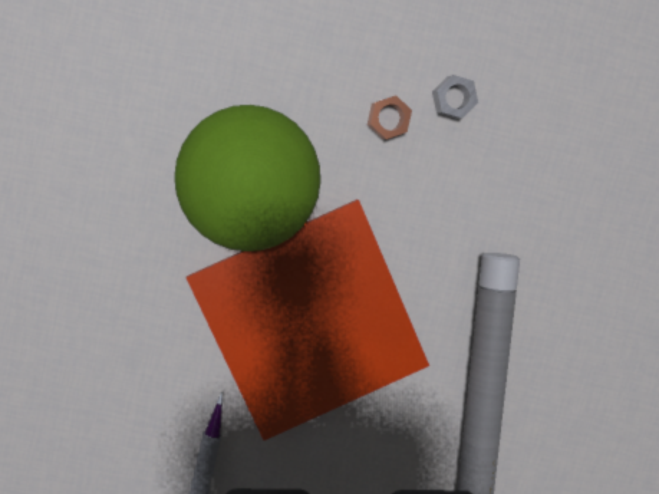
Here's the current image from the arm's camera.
Query: depth from camera for the ball at <247, 177>
A rough figure will do.
Result: Roughly 0.25 m from the viewpoint.
Query: Please report the distance between the lens and the nut at <402, 117>. A rough figure will do.
Result: 0.31 m.
Query: Please determine how far apart the marker at <488, 376> and the tile at <309, 320> are. A rough figure will do.
Result: Straight line: 0.08 m.
Query: Camera-to-marker at <488, 376> range? A rough figure will do.
Result: About 0.32 m.
